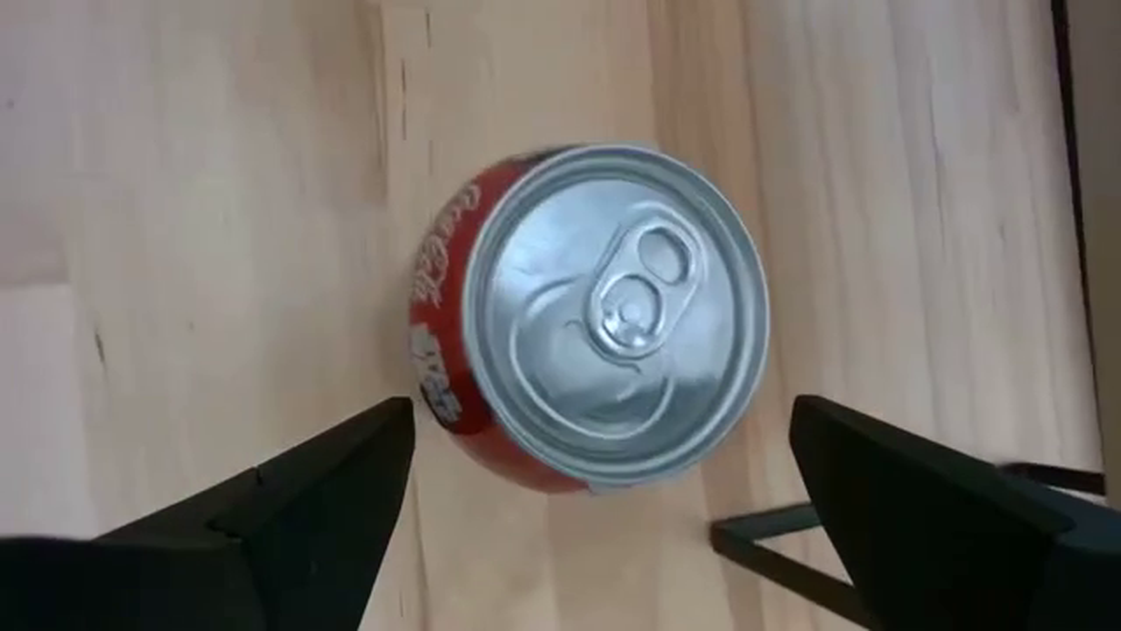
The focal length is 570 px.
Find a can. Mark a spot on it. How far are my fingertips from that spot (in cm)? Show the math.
Where the fingertips would meet: at (613, 416), depth ≈ 10.9 cm
Can: at (589, 316), depth ≈ 9.1 cm
Forward = object depth - fingertip depth = 9.1 - 10.9 = -1.8 cm
Right of the fingertips ≈ -0.6 cm
Down from the fingertips ≈ -1.9 cm
Distance = sqrt(forward^2 + right^2 + down^2) = sqrt((-1.8)^2 + (-0.6)^2 + (-1.9)^2) = 2.7 cm
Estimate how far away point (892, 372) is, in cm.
27.7
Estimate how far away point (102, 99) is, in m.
0.171
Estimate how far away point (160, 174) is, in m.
0.175
